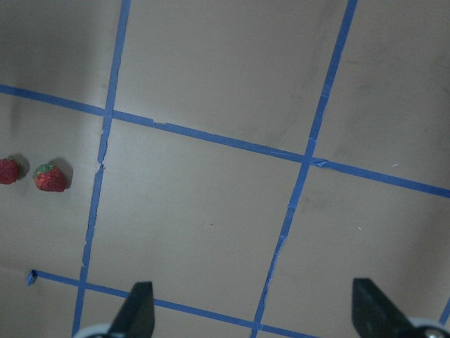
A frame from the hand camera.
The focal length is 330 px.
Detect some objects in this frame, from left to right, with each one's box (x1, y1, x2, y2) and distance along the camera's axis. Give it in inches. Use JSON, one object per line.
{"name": "red strawberry", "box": [0, 158, 20, 184], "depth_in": 15.3}
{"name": "red strawberry", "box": [33, 163, 67, 192], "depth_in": 15.0}

